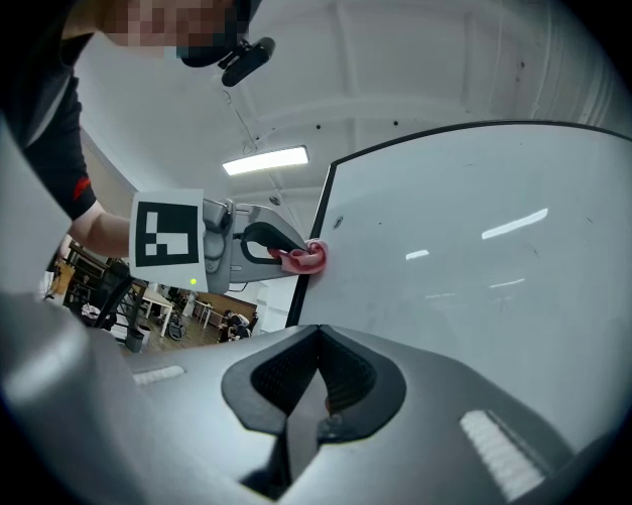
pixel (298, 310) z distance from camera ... 20 cm
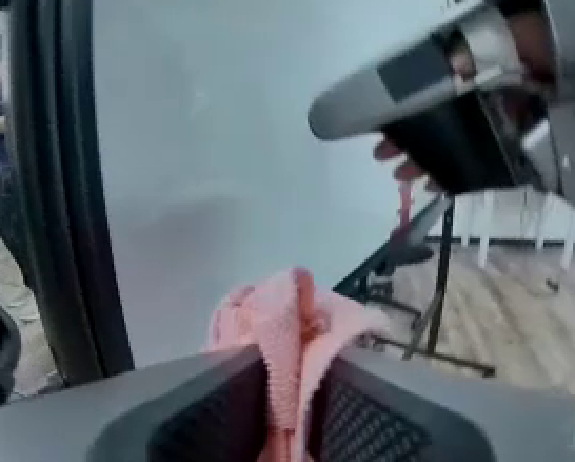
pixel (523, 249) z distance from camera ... 231 cm
